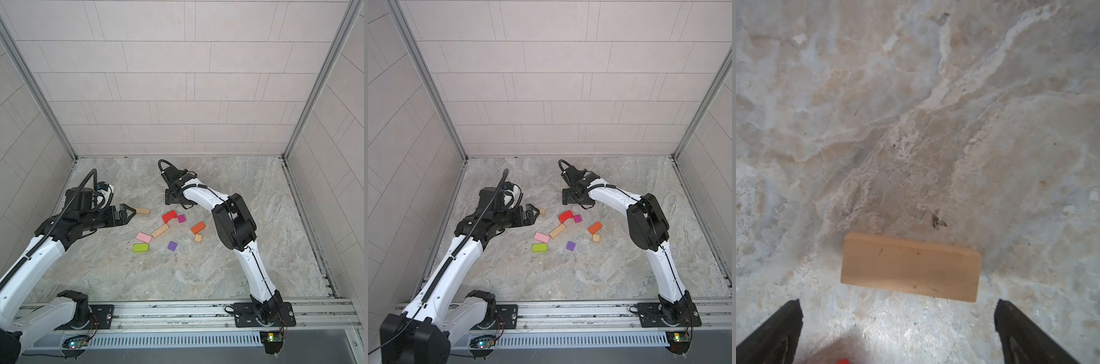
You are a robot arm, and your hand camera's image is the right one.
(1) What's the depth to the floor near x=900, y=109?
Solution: 4.9 in.
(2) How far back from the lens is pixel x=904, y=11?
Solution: 4.9 in.
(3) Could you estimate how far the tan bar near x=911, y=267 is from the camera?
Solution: 4.3 in.
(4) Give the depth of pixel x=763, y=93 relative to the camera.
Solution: 4.7 in.
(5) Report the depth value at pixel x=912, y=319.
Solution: 4.8 in.
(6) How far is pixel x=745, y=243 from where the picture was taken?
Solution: 4.6 in.
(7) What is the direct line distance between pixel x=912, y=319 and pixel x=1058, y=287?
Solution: 3.6 in.
